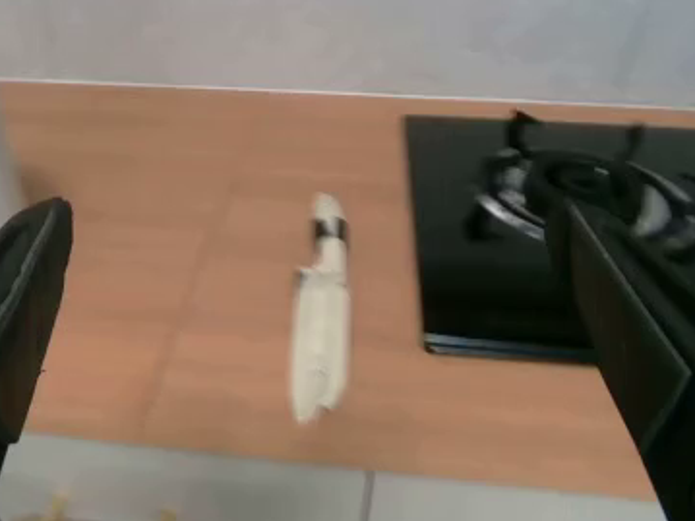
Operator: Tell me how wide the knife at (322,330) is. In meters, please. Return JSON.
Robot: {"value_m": 0.043}
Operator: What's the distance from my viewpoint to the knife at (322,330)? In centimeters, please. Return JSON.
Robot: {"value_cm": 46.7}
